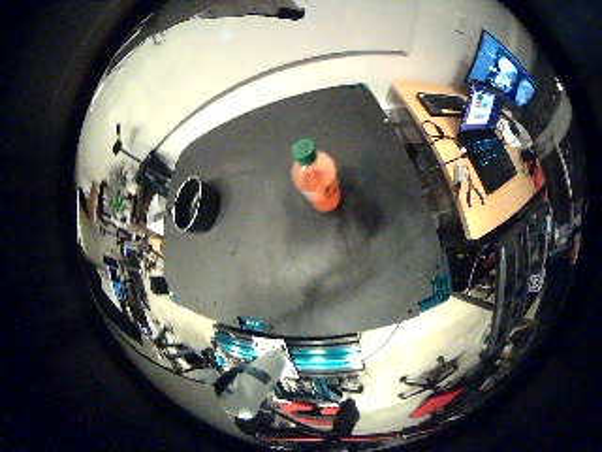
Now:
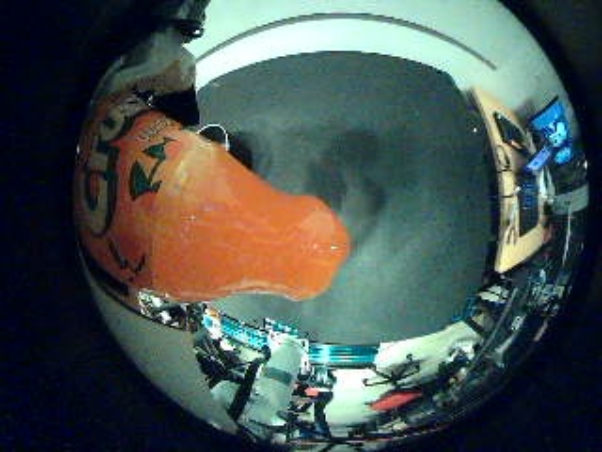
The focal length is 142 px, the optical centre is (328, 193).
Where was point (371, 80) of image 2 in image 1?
[294, 118]
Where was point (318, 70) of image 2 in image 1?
[259, 121]
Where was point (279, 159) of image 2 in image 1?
[236, 191]
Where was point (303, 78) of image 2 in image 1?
[249, 130]
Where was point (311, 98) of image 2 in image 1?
[253, 145]
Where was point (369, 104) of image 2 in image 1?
[290, 138]
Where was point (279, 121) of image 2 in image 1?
[235, 166]
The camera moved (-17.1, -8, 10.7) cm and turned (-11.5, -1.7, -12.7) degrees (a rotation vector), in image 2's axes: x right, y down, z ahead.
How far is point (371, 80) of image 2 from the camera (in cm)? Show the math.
Match in image 1: (294, 118)
Lens distortion: too large to triangulate
Estimated depth: about 34.4 cm
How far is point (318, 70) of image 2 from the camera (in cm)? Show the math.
Match in image 1: (259, 121)
Lens distortion: too large to triangulate
Estimated depth: about 37.3 cm
